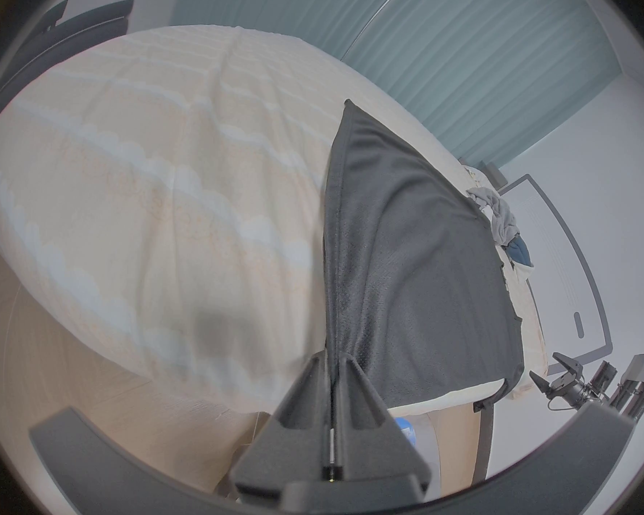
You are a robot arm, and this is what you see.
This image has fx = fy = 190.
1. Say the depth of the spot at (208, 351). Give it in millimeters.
Close to 69 mm.
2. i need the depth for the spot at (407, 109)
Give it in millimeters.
About 1146 mm from the camera.
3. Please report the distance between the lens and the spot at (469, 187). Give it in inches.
That's 28.8 in.
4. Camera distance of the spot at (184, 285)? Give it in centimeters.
Estimated at 7.4 cm.
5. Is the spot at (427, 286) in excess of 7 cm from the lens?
yes
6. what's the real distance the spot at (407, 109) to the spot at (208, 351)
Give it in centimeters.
Around 174.9 cm, point to point.
